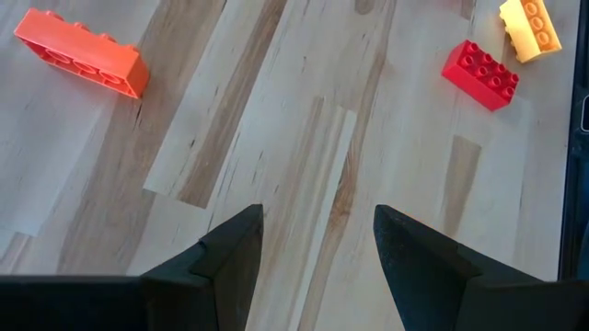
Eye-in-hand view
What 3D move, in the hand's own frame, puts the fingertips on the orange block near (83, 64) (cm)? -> Left by 14.6 cm / up by 5.3 cm / forward by 10.2 cm
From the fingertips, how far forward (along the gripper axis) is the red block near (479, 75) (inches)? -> Approx. 7.0 in
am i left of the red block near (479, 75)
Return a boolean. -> True
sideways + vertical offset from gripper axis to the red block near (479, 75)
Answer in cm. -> Right by 15.1 cm / up by 4.3 cm
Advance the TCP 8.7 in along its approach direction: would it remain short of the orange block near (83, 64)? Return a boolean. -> False
